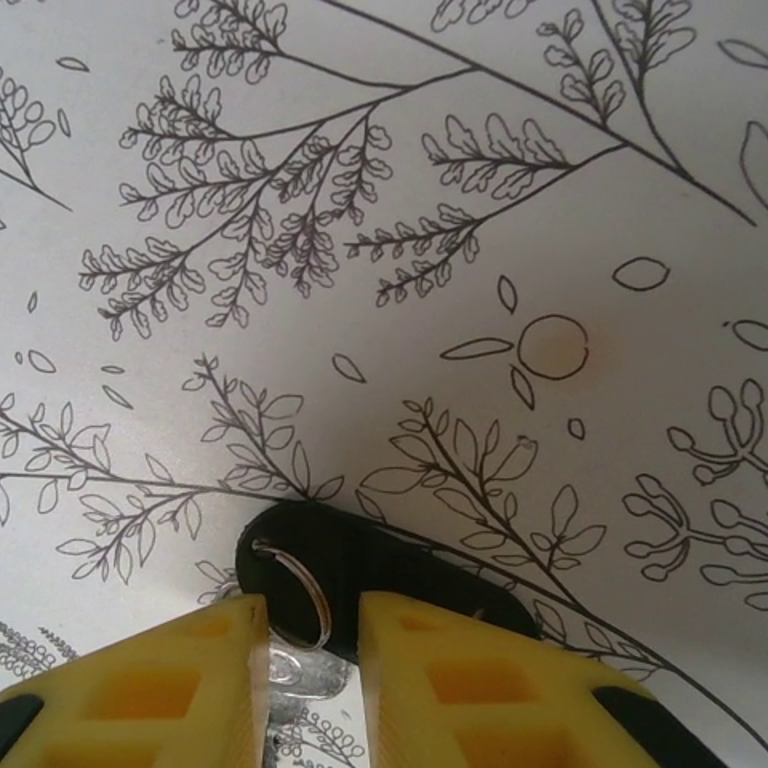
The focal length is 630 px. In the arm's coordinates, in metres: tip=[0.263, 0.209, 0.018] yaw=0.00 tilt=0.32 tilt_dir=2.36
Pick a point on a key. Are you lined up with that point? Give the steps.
Key: pixel (384, 564)
Where the gripper would land: (315, 615)
Error right in the image ≈ 0.010 m
Error up in the image ≈ 0.008 m
Image right, in the arm's axes = (cos(yaw), sin(yaw)) = (cos(0.00), sin(0.00)) = (1.000, 0.000)
Image up, in the arm's axes = (-sin(yaw), cos(yaw)) = (0.000, 1.000)
Move = error right * image right + error up * image up = 0.010 * (1.000, 0.000) + 0.008 * (0.000, 1.000) = (0.010, 0.008) m
Goal = tip + move = (0.263, 0.209) + (0.010, 0.008) = (0.273, 0.217) m
Distance to move = sqrt(0.010^2 + 0.008^2) = 0.013 m
Lined up (within 0.02 m)? 0.013 < 0.02, so yes
